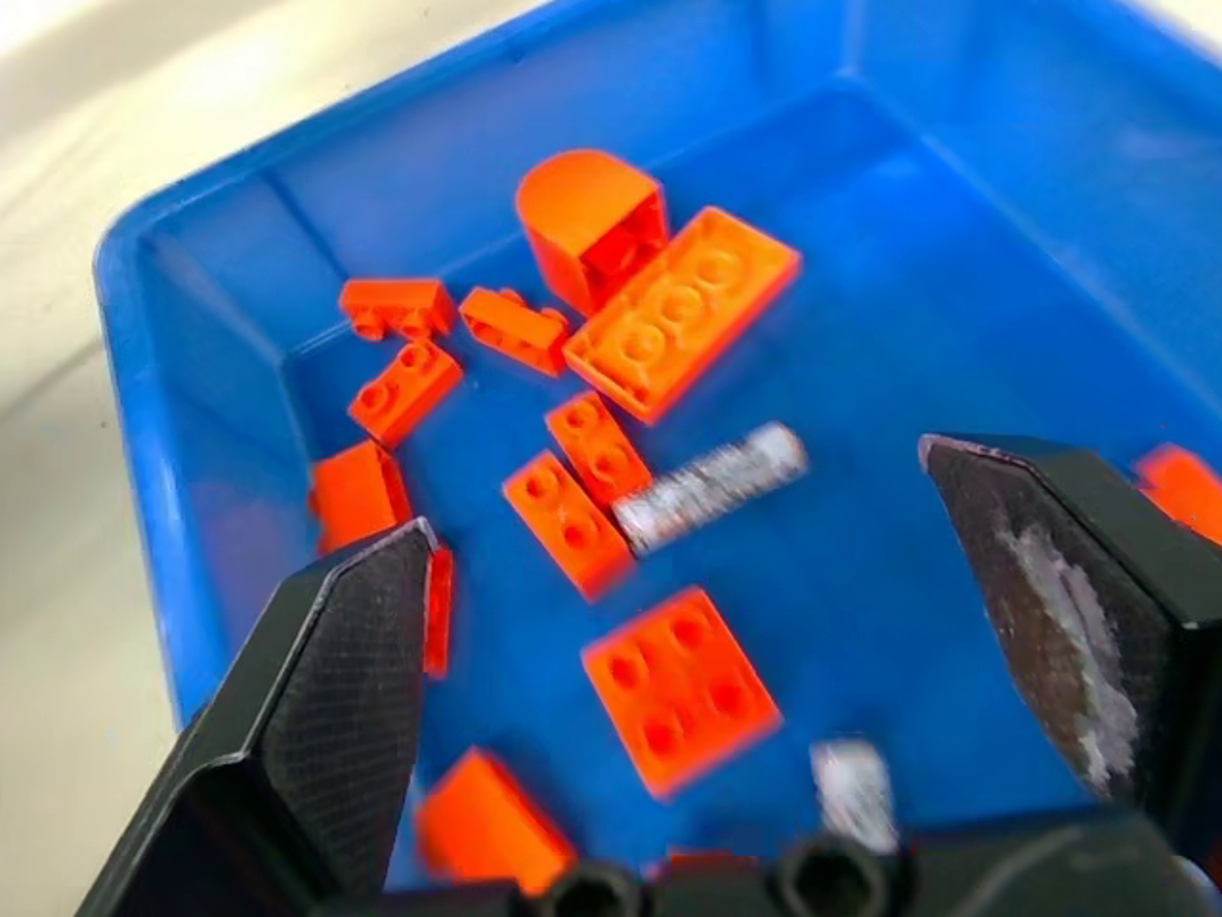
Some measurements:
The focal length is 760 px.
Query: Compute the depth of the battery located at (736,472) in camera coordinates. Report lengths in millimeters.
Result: 177mm.
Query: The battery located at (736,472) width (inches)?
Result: roughly 0.6in
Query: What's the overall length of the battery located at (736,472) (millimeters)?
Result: 47mm end to end.
